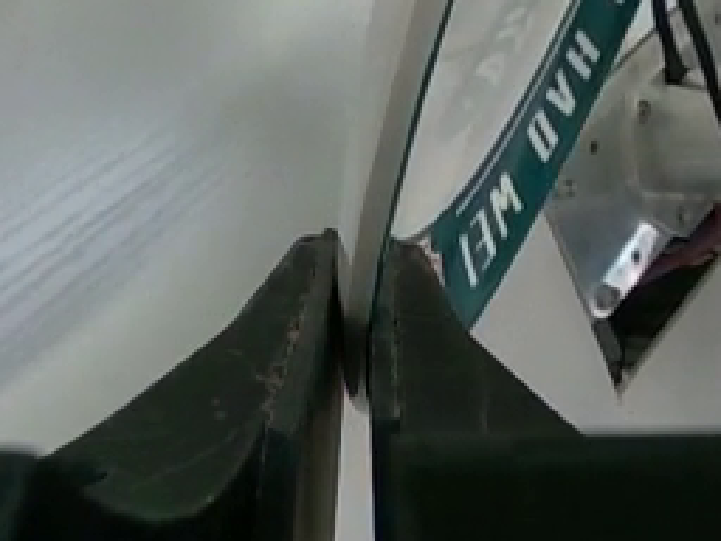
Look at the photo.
**Question:** Estimate the distance that separates the spot at [418, 274] and the spot at [285, 446]. (Unit: metres) Round it.
**Answer:** 0.04 m or so.

**Question:** Of the spot at [671, 302] and the spot at [285, 446], which one is farther from the camera?
**Answer:** It's the spot at [671, 302].

**Question:** Does the spot at [29, 260] appear closer to the camera than the spot at [361, 249] in this picture? Yes or no?
**Answer:** No.

